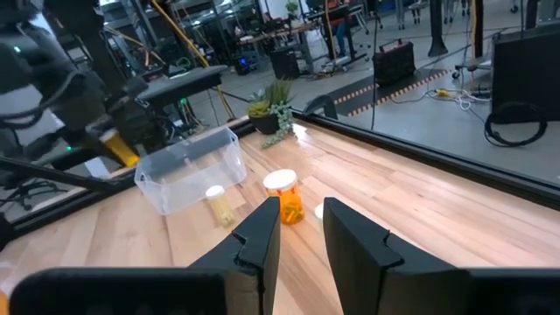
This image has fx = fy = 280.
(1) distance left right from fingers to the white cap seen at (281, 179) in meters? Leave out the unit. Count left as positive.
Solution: 0.008
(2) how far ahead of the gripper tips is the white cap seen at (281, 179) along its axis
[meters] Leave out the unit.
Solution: 0.257
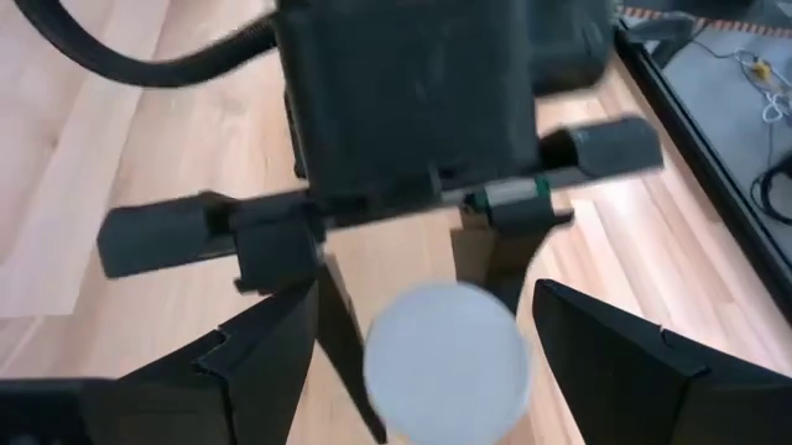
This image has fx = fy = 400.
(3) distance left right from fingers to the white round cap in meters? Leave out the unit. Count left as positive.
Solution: -0.005
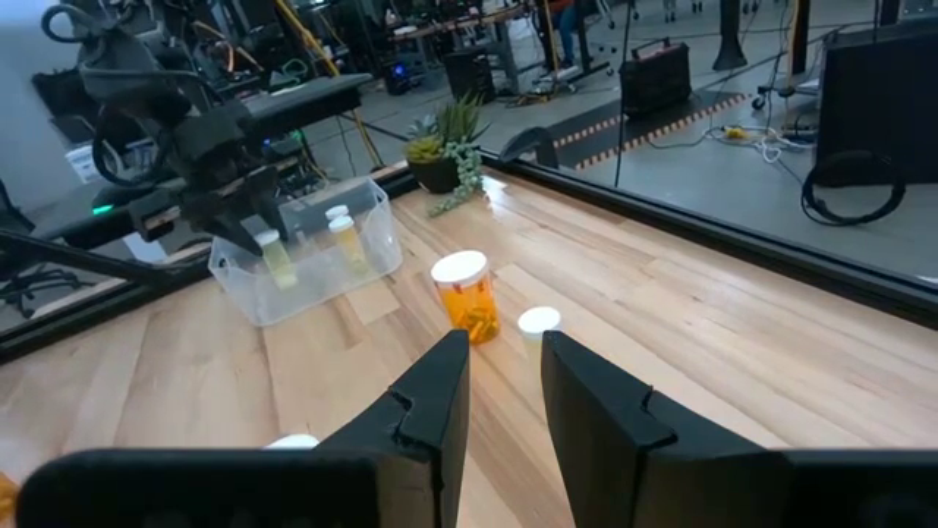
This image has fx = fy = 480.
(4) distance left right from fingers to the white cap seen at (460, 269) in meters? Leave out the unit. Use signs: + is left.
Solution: 0.016
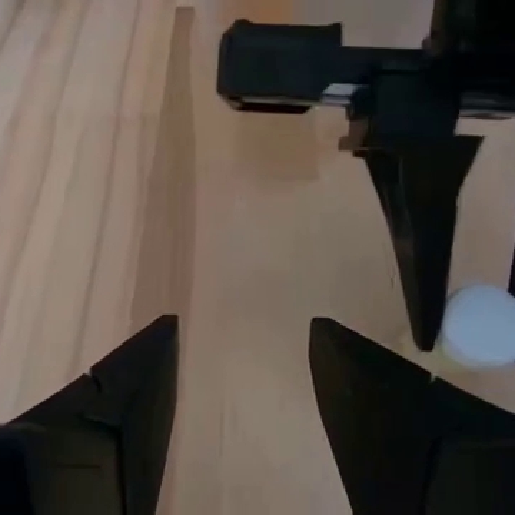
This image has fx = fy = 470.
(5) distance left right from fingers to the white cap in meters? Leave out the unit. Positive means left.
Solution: -0.077
